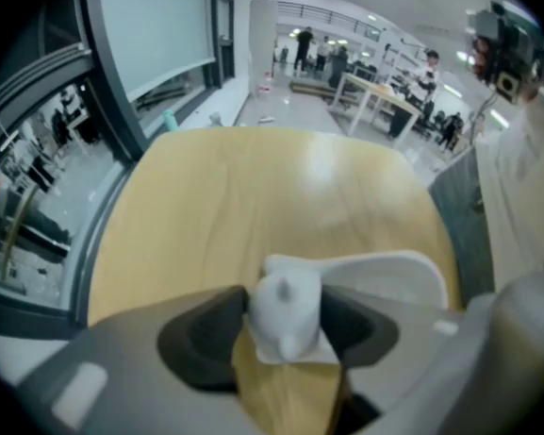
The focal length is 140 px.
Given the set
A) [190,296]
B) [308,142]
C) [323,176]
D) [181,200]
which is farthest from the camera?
[308,142]

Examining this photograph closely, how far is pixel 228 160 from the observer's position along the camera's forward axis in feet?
0.727

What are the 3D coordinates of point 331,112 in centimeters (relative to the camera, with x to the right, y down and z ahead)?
(104.7, -189.3, 208.7)

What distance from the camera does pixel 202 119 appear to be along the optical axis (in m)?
1.030

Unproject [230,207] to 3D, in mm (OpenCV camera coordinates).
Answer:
(-55, -14, 183)

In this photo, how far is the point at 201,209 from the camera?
179 mm

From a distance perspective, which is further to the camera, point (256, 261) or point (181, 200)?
point (181, 200)

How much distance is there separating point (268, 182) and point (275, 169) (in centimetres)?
3.1

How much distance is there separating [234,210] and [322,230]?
118 millimetres

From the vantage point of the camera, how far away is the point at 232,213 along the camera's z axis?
0.180m

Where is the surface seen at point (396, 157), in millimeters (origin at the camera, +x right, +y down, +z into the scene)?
(325, -160, 280)

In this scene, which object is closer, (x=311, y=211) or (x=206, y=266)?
(x=206, y=266)

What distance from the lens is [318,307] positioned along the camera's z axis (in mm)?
80

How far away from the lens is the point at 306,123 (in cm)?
178.7

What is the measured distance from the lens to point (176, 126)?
77.9cm

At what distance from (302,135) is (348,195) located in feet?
0.532

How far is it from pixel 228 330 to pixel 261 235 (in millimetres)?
109

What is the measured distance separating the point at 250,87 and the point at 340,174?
2.942m

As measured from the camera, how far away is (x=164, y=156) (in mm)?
220

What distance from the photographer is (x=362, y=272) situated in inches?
4.13

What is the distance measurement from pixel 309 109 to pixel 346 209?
2.661 m

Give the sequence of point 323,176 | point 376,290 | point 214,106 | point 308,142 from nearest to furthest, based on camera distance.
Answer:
point 376,290
point 323,176
point 308,142
point 214,106

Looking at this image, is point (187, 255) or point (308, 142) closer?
point (187, 255)
